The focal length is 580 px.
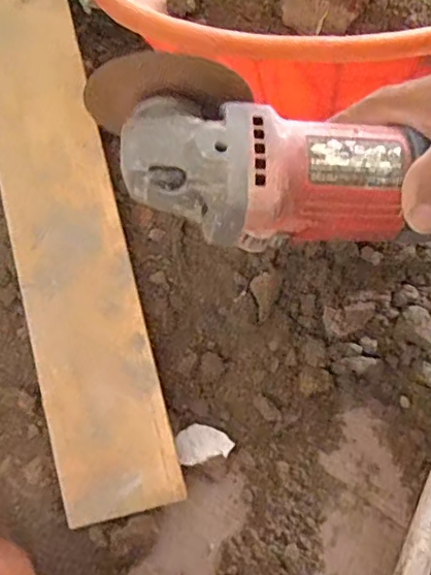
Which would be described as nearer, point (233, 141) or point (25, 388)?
point (233, 141)

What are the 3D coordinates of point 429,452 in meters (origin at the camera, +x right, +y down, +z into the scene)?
(0.162, 0.123, 0.453)

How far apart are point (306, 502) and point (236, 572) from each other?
0.229ft

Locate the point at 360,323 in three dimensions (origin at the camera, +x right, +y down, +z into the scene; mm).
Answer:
(112, 27, 450)

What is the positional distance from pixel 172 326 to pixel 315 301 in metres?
0.115

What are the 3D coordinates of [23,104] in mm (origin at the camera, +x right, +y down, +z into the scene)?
(-157, -150, 459)

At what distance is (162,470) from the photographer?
17.44 inches

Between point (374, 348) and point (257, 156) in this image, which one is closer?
point (257, 156)

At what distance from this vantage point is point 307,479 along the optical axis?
1.510 feet

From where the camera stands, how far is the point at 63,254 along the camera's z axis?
454 mm

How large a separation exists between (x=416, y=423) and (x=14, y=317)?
1.073 ft

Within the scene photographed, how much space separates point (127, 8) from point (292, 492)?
37.8 cm

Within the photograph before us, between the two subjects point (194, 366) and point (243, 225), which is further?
point (194, 366)

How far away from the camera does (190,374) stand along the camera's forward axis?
0.468 m

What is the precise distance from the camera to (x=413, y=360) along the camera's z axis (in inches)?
17.89

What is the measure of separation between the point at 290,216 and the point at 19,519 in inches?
13.19

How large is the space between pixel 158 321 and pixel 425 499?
23.6 centimetres

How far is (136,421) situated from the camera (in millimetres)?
446

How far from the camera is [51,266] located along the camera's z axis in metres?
0.456

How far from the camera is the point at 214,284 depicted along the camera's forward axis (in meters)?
0.466

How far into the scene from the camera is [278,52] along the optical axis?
35.7 cm
